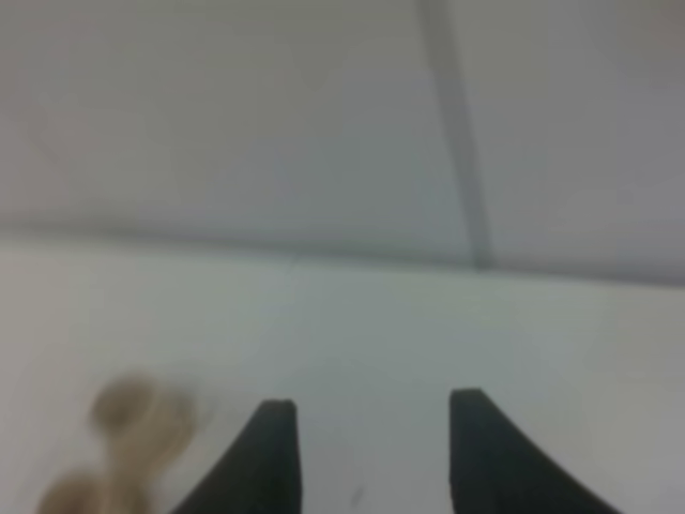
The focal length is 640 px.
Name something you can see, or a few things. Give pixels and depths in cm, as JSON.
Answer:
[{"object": "cups", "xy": [133, 406], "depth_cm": 51.0}]

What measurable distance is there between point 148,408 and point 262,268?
19.6cm

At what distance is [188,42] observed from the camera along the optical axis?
494 mm

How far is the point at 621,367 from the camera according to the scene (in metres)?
0.46

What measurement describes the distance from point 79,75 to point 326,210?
0.24 metres

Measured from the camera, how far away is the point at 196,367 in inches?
22.49

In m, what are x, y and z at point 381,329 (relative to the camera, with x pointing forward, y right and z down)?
(0.546, 0.035, 0.058)

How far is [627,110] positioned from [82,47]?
420 mm

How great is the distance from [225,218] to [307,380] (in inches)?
8.44

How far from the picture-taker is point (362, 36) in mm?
441

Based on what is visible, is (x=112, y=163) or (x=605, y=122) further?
(x=112, y=163)

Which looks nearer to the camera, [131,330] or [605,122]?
[605,122]

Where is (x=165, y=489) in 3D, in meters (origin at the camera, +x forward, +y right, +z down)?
(0.492, -0.132, 0.173)

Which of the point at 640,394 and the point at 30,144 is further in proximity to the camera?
the point at 30,144

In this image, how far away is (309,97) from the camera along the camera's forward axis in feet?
1.64

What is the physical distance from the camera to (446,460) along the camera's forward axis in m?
0.45

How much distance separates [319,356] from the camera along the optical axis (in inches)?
21.39

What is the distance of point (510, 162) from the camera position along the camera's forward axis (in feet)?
1.59
